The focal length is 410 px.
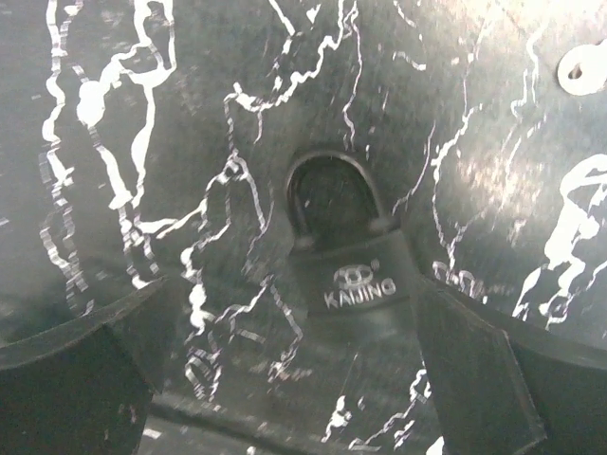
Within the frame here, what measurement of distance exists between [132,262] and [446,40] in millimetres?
187

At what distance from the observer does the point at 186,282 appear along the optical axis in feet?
0.740

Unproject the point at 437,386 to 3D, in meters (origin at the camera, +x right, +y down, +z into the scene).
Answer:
(0.040, 0.048, 0.122)

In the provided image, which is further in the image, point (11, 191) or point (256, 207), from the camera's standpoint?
point (11, 191)

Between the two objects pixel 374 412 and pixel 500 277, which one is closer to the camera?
pixel 500 277

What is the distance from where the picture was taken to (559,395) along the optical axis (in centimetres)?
6.5

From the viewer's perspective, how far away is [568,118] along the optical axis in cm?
15.6

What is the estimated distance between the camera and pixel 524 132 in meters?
0.161

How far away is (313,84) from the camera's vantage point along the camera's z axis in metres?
0.167

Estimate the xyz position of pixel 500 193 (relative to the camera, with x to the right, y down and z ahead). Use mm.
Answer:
(83, -14, 173)

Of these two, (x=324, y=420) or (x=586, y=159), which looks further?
(x=324, y=420)

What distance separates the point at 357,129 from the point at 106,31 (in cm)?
11.3

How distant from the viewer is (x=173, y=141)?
0.620 feet

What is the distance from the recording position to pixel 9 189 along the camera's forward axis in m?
0.218

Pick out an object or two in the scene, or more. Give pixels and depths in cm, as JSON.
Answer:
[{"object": "black padlock", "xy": [357, 284], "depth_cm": 17.4}]

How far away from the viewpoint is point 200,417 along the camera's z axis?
0.279 metres

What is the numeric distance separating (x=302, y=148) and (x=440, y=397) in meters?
0.111

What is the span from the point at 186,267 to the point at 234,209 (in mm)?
48
